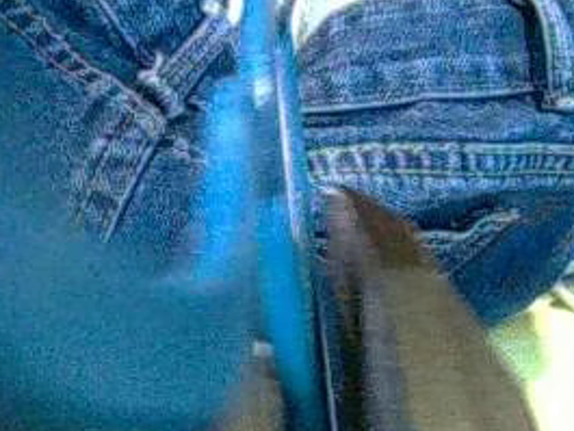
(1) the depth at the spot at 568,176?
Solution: Approx. 11.6 in
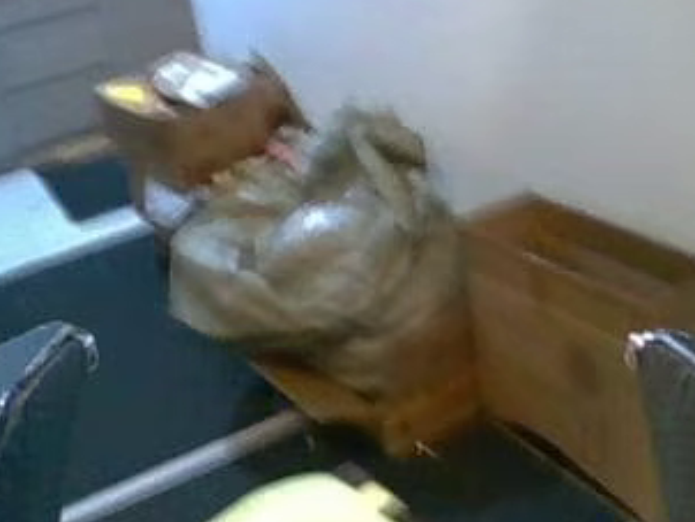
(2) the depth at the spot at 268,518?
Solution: Approx. 20.4 in
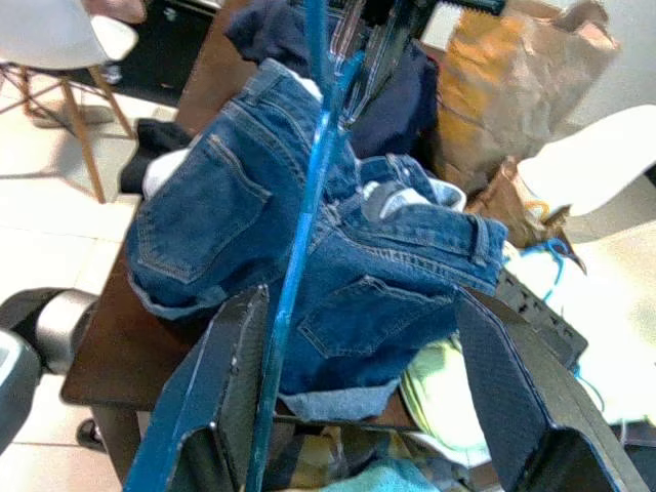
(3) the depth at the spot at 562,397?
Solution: Approx. 2.8 in
